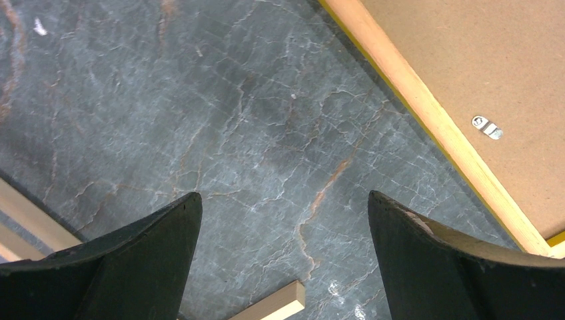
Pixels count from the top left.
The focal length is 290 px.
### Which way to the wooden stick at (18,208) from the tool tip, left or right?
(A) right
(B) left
(B)

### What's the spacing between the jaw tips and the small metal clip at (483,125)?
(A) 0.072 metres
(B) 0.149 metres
(B)

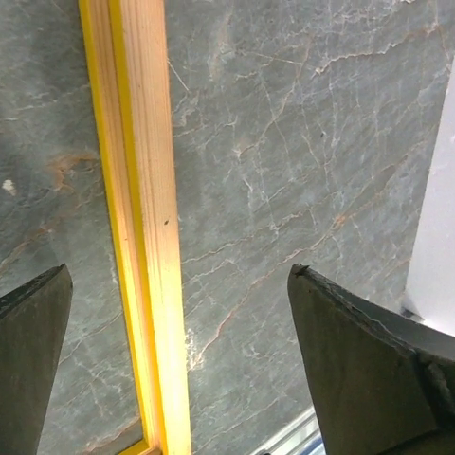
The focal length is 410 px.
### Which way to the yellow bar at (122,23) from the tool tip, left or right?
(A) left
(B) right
(A)

